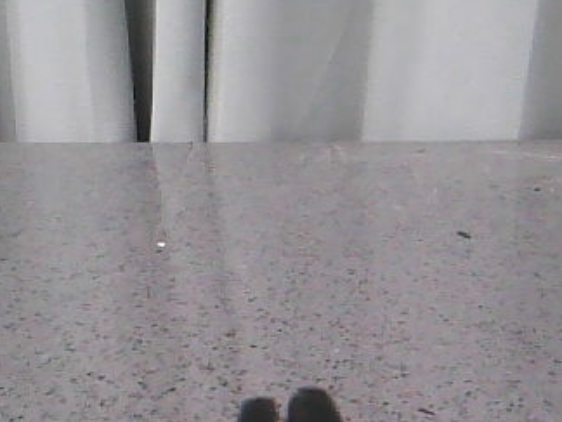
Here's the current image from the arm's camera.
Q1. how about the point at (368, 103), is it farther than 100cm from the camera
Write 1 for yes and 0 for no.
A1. 0

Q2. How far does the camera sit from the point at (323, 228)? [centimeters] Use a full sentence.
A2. Measured from the camera, the point at (323, 228) is 47.4cm away.

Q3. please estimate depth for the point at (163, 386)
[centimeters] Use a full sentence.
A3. Along the camera's viewing axis, the point at (163, 386) is 32.2cm out.

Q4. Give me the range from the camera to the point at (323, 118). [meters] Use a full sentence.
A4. The point at (323, 118) has a depth from the camera of 0.670m.

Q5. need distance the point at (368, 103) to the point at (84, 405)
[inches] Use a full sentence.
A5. The Euclidean distance from the point at (368, 103) to the point at (84, 405) measures 17.0in.

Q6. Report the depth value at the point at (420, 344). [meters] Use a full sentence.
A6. The camera is separated from the point at (420, 344) by 0.350m.

